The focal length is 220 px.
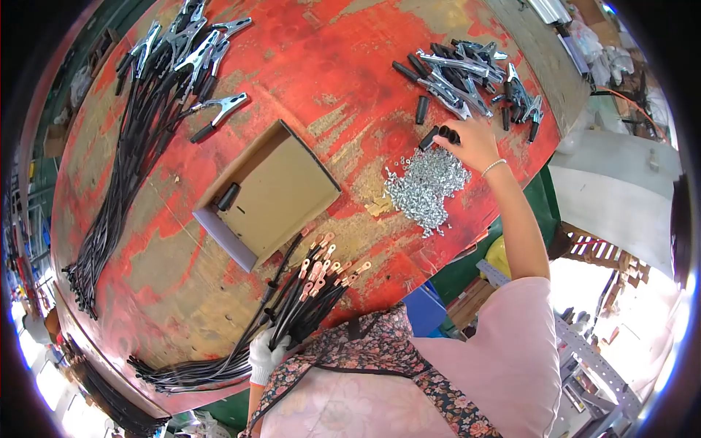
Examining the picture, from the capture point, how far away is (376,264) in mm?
495

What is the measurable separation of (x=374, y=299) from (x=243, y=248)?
32.2 centimetres

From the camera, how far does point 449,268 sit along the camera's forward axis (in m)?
1.359

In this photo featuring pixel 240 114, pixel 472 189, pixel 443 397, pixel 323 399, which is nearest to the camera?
pixel 443 397

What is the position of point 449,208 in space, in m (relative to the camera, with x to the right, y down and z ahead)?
(0.234, -0.054, 0.472)

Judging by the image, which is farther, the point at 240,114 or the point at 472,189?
the point at 472,189

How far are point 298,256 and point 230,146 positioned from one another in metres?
0.271

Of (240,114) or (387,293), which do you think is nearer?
(240,114)

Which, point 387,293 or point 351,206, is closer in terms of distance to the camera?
point 351,206

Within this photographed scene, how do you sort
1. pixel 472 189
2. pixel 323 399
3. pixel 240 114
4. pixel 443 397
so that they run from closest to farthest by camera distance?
1. pixel 443 397
2. pixel 323 399
3. pixel 240 114
4. pixel 472 189

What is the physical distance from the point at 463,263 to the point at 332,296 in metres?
1.231

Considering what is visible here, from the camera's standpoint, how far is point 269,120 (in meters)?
0.374

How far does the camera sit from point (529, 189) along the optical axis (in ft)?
3.964

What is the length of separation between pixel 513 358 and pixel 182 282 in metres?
0.668

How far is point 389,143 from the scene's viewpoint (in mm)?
416

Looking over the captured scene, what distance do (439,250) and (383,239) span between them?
148mm

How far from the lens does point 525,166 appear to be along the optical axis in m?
0.461

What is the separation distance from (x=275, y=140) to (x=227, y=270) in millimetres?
309

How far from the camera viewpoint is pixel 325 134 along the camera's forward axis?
397 millimetres

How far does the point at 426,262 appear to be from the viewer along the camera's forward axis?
1.657 feet

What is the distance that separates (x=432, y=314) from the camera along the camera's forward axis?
2.537ft

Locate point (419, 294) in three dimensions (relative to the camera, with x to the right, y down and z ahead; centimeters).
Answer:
(27.2, 23.4, 78.2)

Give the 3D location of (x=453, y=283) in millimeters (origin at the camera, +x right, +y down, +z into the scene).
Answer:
(746, 363, 1415)
